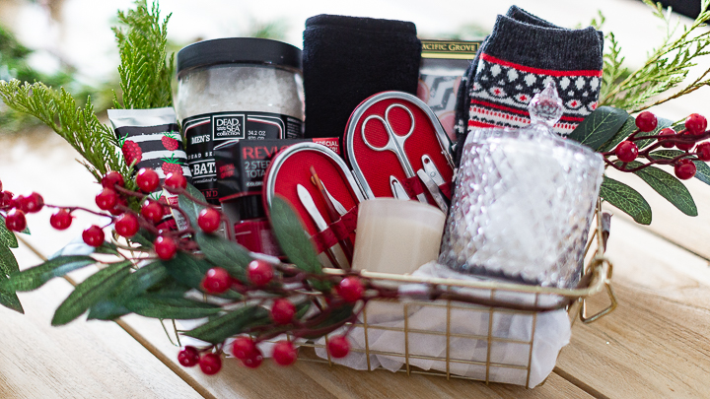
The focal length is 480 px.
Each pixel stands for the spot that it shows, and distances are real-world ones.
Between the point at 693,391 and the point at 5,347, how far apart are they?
60 centimetres

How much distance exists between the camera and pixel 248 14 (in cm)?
91

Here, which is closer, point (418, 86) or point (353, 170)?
point (353, 170)

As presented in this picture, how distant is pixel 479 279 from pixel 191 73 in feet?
1.27

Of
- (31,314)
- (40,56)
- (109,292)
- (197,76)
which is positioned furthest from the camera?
(40,56)

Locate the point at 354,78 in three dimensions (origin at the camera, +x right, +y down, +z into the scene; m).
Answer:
(0.00, -0.14, 0.56)

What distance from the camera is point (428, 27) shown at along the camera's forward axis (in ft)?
3.12

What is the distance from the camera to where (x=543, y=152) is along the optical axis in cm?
39

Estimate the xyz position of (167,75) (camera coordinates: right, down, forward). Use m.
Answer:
(-0.23, -0.15, 0.58)

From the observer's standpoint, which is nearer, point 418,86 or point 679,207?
point 679,207

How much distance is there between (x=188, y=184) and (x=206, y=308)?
4.9 inches

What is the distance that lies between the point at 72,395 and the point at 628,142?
1.68 feet

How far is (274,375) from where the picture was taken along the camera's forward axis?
1.31 ft

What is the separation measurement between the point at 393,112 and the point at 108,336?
0.36 m

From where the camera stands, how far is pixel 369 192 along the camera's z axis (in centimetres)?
50

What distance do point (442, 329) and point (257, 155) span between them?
23cm

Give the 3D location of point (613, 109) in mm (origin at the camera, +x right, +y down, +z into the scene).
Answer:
(254, -88, 468)

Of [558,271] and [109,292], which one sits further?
[558,271]

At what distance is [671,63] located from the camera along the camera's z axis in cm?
56

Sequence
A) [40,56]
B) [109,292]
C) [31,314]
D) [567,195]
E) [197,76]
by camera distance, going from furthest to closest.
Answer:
[40,56]
[197,76]
[31,314]
[567,195]
[109,292]

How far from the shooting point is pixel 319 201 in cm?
48

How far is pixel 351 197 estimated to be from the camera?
0.50m

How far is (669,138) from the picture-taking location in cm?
41
